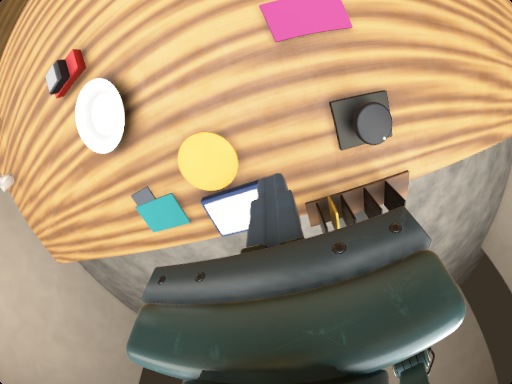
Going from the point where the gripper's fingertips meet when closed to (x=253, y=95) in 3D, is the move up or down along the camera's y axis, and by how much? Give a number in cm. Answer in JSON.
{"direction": "up", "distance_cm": 14.3}

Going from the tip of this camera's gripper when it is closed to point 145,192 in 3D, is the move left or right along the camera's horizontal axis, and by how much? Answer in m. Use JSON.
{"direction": "left", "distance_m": 0.249}

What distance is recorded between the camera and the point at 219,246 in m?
1.509

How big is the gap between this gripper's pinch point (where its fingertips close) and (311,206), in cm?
23.0

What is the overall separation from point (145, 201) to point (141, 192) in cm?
2.3

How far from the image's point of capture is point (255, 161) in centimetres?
32.6

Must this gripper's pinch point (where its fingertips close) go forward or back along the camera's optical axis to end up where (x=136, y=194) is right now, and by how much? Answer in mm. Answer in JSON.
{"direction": "forward", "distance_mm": 213}

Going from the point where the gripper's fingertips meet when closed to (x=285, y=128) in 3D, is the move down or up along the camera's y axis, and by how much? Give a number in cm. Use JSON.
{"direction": "up", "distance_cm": 9.7}

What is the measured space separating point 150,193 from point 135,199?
0.169 feet

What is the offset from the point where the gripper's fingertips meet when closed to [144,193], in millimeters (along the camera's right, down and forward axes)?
(-252, 8, 211)

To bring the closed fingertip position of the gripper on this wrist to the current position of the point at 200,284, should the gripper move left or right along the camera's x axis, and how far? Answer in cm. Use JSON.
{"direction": "left", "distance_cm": 3.4}

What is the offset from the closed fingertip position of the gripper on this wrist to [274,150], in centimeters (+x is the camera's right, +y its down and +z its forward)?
(1.7, -6.4, 16.2)

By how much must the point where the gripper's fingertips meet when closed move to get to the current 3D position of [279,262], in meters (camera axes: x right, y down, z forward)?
(-0.006, 0.028, -0.093)

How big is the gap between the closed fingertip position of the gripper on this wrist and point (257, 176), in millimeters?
190

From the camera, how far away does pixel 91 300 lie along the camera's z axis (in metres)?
2.000

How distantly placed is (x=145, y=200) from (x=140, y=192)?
0.84 inches

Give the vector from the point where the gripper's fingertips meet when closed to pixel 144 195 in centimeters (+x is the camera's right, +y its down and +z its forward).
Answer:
(-25.4, 1.2, 21.4)

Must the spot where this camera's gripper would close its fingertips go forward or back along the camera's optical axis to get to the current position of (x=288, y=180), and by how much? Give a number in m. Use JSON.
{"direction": "forward", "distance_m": 0.190}

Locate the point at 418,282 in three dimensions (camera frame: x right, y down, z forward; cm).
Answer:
(4.1, 2.3, 3.3)

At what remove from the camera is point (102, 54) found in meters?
0.213
